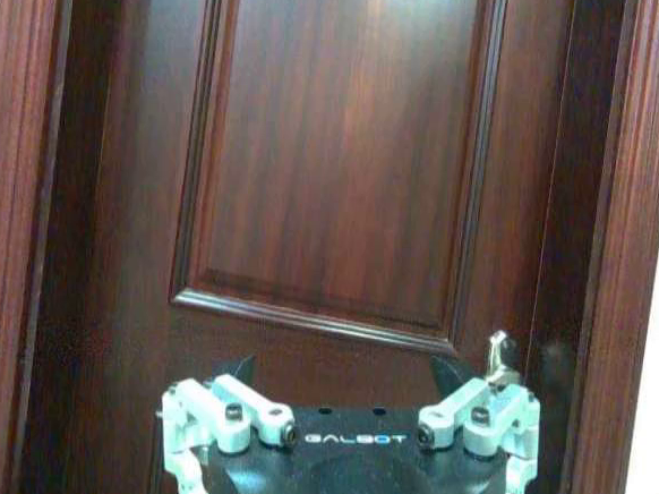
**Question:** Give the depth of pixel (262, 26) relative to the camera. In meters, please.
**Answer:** It's roughly 0.550 m from the lens.

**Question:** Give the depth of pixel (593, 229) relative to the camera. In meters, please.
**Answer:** It's roughly 0.515 m from the lens.

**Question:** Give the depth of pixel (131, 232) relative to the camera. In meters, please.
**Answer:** It's roughly 0.527 m from the lens.

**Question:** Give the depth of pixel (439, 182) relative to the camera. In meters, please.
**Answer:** It's roughly 0.585 m from the lens.

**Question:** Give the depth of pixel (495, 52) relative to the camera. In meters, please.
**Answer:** It's roughly 0.590 m from the lens.

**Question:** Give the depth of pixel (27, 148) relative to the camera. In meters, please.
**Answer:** It's roughly 0.414 m from the lens.

